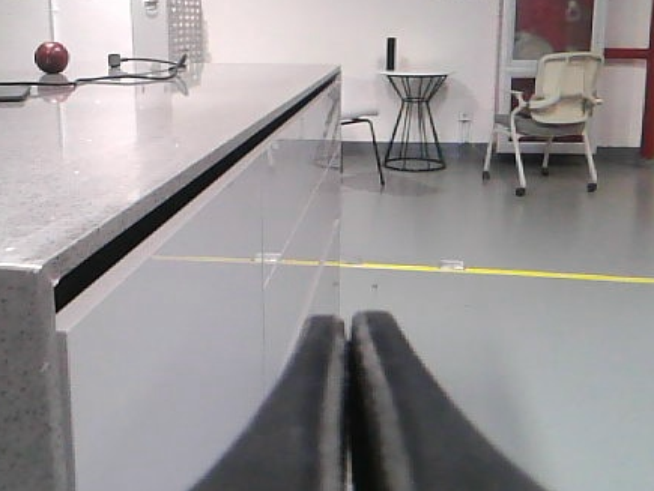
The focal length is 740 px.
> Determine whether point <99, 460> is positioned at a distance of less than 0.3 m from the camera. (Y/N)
N.
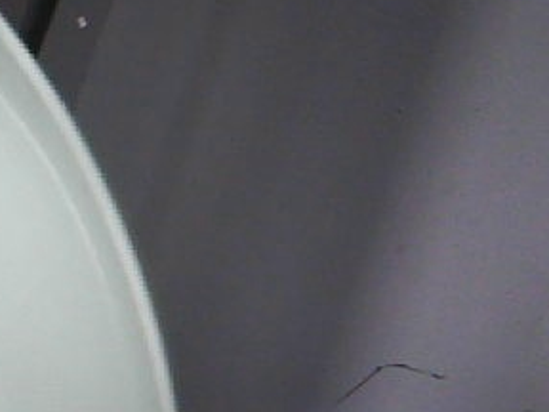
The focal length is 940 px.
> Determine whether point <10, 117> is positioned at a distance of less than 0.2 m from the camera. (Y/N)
Y.
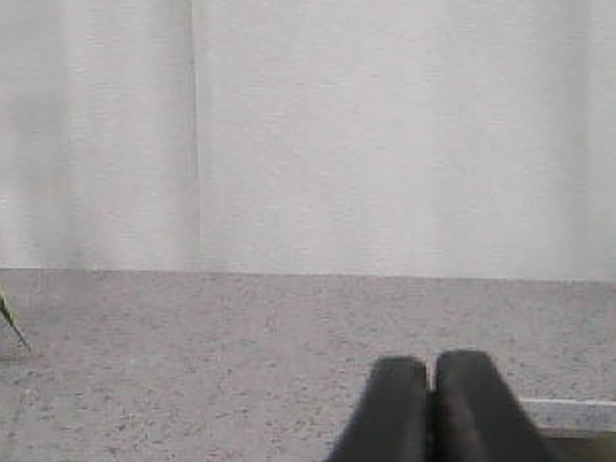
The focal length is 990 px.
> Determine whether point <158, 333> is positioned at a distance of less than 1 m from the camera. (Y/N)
Y.
